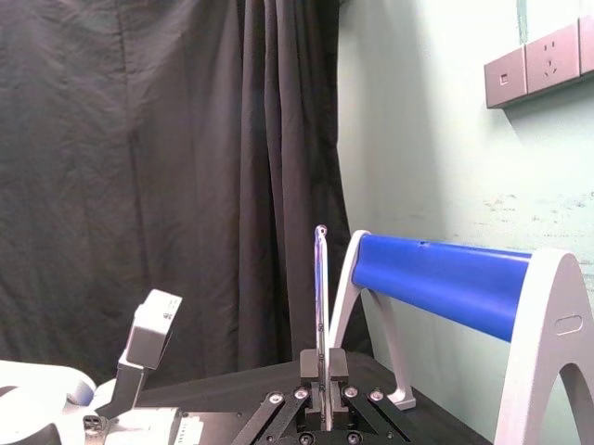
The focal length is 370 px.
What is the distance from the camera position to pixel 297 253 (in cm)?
93.4

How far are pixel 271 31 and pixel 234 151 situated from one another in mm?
353

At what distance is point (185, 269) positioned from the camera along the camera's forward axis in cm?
116.8

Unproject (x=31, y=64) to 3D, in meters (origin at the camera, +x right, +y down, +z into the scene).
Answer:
(-0.866, -0.528, 1.164)

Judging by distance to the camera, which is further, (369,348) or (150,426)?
(369,348)

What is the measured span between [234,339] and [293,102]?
2.324 ft

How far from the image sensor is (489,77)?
69.2 cm

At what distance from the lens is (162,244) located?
117.1 cm

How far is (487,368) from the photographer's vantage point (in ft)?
2.69

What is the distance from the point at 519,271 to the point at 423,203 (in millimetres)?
712

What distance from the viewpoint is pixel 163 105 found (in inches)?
45.56

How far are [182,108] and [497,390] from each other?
115.4 centimetres

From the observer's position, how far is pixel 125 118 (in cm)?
116.1

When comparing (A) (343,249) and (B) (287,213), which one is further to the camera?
(A) (343,249)

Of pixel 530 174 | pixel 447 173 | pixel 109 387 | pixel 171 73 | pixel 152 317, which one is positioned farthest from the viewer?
pixel 171 73

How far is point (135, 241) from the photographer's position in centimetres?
117.4

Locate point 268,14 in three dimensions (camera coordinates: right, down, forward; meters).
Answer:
(-0.089, -0.597, 1.010)

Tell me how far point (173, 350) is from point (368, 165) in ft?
2.87

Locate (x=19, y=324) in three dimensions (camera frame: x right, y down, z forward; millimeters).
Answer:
(-923, 314, 1186)

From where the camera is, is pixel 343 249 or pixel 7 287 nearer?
pixel 343 249

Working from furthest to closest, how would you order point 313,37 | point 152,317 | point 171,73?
point 171,73, point 313,37, point 152,317

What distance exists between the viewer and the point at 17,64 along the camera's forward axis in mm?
1166

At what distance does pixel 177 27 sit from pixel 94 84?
0.33 m
